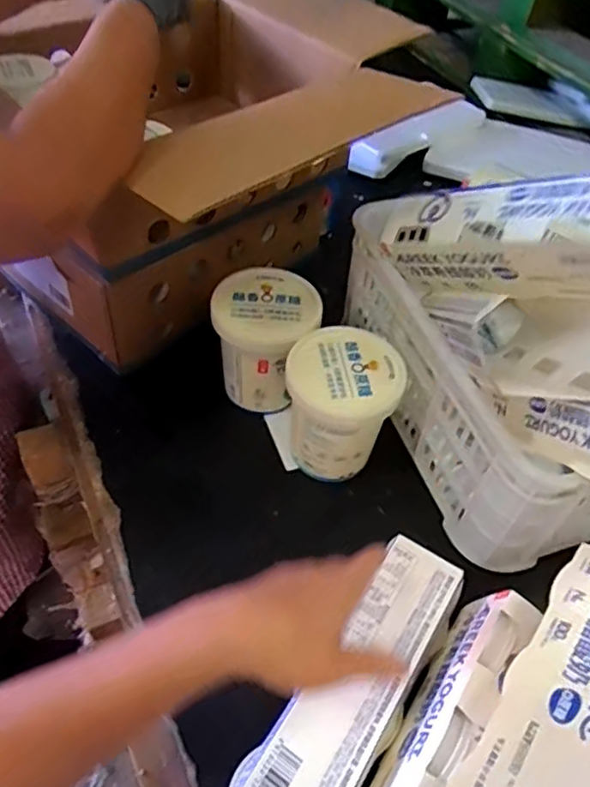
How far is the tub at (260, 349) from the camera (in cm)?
69.8
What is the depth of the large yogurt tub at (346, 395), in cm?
65.1
